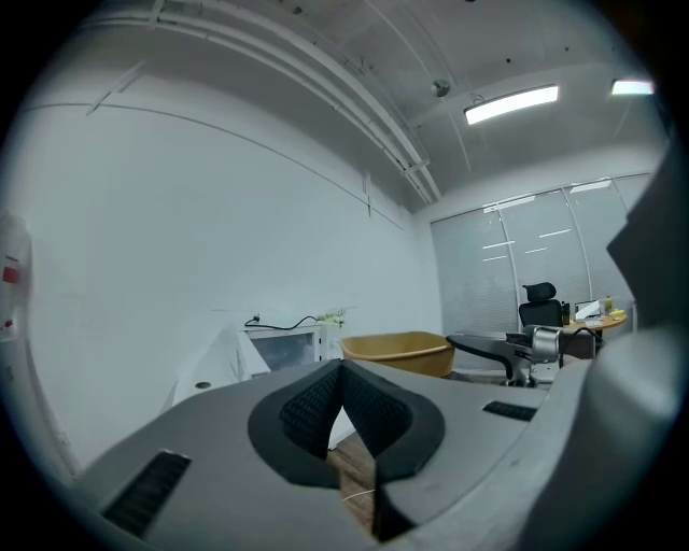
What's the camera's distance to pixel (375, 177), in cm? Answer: 218.1 centimeters.
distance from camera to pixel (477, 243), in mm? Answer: 2147 millimeters.
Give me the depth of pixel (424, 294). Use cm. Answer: 264.7 centimeters.
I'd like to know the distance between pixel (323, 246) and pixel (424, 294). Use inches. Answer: 84.1 inches.
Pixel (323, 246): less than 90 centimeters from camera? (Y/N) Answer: N.
